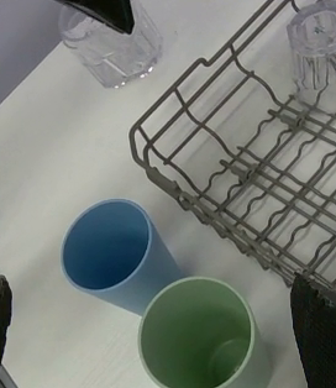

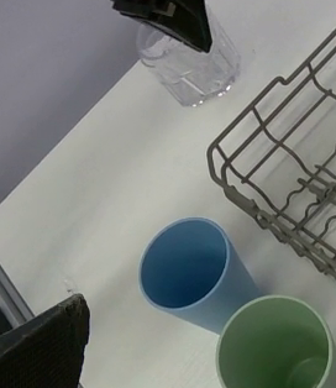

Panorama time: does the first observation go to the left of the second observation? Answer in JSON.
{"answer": "no"}
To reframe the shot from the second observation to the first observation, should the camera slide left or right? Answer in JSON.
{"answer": "right"}
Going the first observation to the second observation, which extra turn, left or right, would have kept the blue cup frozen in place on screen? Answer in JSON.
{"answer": "right"}
